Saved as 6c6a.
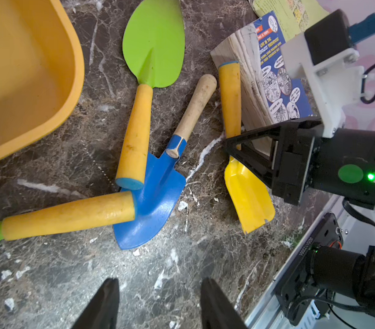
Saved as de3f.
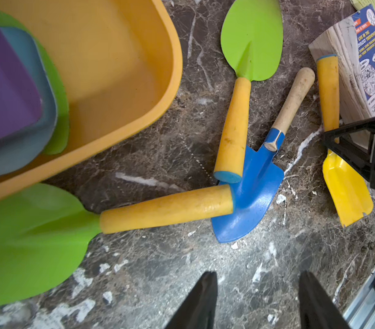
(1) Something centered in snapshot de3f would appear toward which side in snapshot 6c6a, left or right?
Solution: Left.
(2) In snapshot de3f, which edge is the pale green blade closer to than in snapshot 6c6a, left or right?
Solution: Right.
